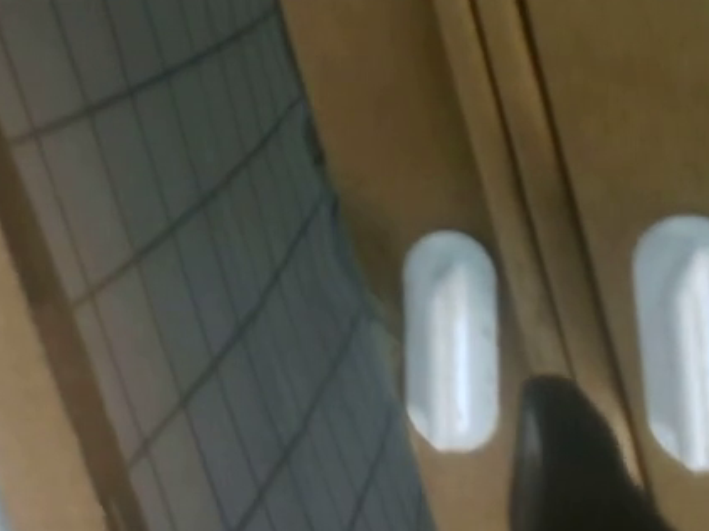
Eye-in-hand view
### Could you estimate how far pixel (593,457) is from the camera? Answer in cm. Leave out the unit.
9.4

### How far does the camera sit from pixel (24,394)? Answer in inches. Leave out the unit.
8.7

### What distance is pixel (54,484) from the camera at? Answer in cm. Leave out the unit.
22.5

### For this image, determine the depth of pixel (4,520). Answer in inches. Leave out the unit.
9.7

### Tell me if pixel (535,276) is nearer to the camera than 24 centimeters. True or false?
True

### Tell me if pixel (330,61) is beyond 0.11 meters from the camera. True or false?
True

